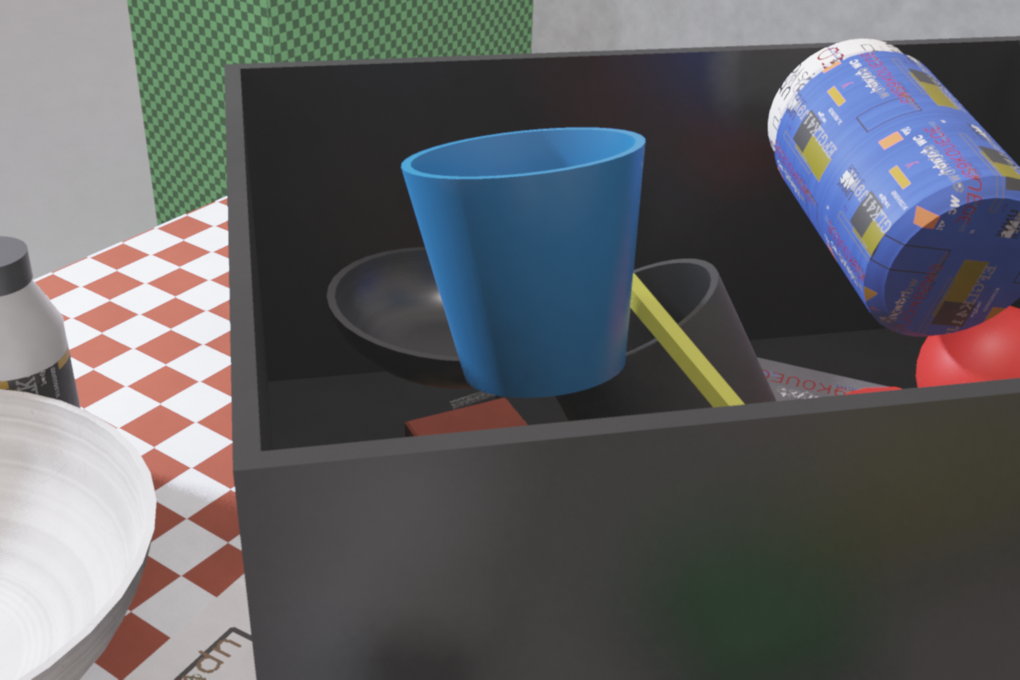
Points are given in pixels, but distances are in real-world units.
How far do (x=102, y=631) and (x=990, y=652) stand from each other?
0.287 m

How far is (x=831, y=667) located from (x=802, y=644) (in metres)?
0.017

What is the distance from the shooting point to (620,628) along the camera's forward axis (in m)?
0.340

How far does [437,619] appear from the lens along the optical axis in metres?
0.323

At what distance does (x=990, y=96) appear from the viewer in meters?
0.617

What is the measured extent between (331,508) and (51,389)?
259 mm

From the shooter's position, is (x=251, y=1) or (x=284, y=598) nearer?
(x=284, y=598)

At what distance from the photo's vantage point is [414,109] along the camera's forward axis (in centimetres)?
55.6

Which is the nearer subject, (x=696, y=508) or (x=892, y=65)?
(x=696, y=508)

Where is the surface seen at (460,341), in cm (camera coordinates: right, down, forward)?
(-1.6, 0.0, 39.2)

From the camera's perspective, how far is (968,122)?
19.27 inches

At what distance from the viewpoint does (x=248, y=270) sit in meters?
0.370

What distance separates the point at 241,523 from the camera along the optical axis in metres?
0.293

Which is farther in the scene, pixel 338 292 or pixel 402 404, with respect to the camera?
pixel 402 404

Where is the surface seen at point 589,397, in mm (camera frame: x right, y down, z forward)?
(30, 22, 446)

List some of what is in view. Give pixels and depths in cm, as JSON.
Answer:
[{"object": "bolt", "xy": [469, 400], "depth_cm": 59.9}, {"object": "jar", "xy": [900, 187], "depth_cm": 46.5}]

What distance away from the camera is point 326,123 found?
55.0cm

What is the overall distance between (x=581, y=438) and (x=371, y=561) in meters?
0.063
